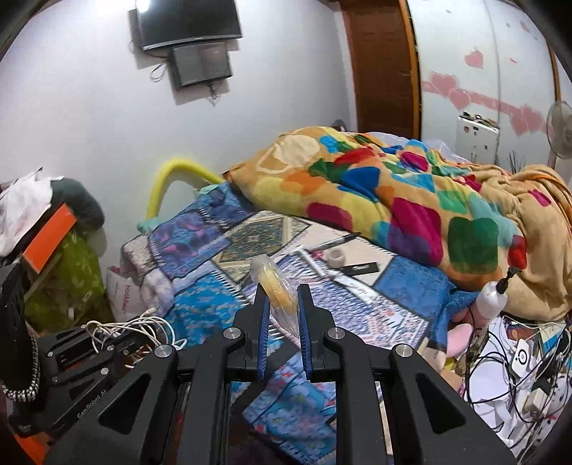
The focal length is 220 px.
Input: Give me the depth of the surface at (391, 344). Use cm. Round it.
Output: 28 centimetres
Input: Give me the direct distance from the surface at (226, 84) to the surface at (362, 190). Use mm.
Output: 1279 millimetres
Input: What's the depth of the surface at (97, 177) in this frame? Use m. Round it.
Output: 0.85 metres
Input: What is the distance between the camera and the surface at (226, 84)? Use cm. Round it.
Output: 122 centimetres
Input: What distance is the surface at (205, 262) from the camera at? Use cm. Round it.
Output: 52 centimetres
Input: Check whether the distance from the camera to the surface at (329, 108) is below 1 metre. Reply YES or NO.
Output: NO
